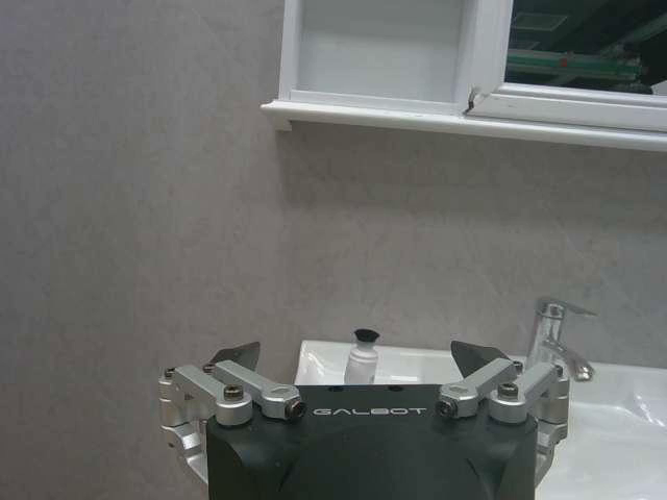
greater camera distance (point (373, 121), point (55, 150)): Point (55, 150).
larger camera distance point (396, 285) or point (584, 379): Point (396, 285).
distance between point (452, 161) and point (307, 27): 33.2 centimetres.
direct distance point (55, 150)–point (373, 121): 55.2 centimetres.
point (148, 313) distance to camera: 72.9 centimetres.
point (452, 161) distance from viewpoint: 69.5 centimetres.
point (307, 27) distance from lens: 67.8 centimetres.
